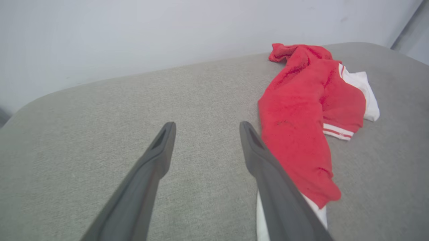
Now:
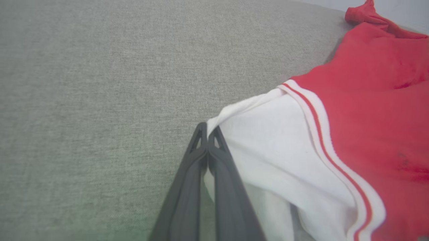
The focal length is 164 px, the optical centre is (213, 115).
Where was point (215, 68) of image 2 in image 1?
[204, 118]
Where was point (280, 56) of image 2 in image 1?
[243, 100]
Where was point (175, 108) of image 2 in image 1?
[186, 146]
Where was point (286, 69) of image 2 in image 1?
[248, 107]
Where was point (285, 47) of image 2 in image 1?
[245, 93]
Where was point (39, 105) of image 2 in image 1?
[113, 161]
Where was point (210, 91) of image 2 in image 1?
[204, 132]
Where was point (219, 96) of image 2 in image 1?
[209, 133]
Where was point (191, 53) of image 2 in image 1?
[189, 113]
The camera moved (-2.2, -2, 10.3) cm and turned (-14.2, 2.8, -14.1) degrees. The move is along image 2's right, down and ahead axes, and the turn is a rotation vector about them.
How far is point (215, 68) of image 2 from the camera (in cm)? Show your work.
Same point in image 1: (204, 118)
Lens distortion: small
Without the rotation = (204, 118) rotated by (14.2, -2.8, 14.1) degrees = (200, 74)
Shift in x = 200 - 215 = -15 px
Pixels from centre = 200 - 213 = -13 px
Depth = (focal length · move right - pixels from centre · move ahead) / shift = (164 · (-2.2) - (-13) · 10.3) / (-15) = (-360.8 - (-133.9)) / (-15) = -226.9 / (-15) = 15.1 cm
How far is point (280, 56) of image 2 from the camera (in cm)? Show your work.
Same point in image 1: (243, 100)
Lens distortion: small
Without the rotation = (243, 100) rotated by (14.2, -2.8, 14.1) degrees = (244, 65)
Shift in x = 244 - 280 = -36 px
Pixels from centre = 244 - 213 = 31 px
Depth = (focal length · move right - pixels from centre · move ahead) / shift = (164 · (-2.2) - 31 · 10.3) / (-36) = (-360.8 - 319.3) / (-36) = -680.1 / (-36) = 18.9 cm
